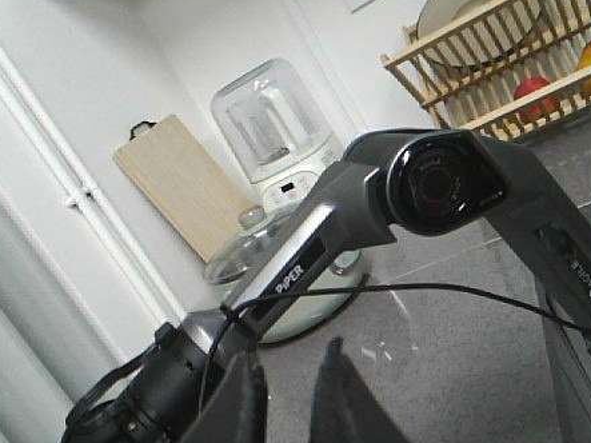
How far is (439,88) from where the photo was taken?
4.071 feet

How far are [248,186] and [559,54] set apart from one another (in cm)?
70.3

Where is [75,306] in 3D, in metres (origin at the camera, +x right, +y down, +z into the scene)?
(-0.333, 0.128, 0.997)

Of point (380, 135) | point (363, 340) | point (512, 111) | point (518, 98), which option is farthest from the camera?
point (518, 98)

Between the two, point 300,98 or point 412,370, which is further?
point 300,98

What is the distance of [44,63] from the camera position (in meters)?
1.140

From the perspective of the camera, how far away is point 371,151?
41.6 centimetres

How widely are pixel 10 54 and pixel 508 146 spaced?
923mm

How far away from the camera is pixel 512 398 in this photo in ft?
2.084

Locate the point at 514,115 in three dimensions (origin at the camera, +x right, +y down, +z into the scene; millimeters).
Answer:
(363, -176, 1097)

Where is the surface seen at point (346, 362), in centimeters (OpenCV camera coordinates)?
(0.8, 2.3, 10.9)

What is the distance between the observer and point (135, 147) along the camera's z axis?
4.118ft

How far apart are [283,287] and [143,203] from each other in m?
0.870

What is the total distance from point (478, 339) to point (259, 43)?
938mm

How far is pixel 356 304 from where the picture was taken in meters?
0.972

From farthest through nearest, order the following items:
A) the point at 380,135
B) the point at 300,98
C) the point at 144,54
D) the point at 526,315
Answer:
the point at 144,54 → the point at 300,98 → the point at 526,315 → the point at 380,135

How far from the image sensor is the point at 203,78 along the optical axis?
1.527 meters

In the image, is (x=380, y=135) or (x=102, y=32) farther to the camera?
(x=102, y=32)

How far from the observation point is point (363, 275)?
102.5 centimetres

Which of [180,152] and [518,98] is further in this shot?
[180,152]

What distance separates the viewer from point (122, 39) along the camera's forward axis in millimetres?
1396

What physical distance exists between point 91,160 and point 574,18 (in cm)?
86.6

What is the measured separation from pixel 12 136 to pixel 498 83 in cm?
84.2
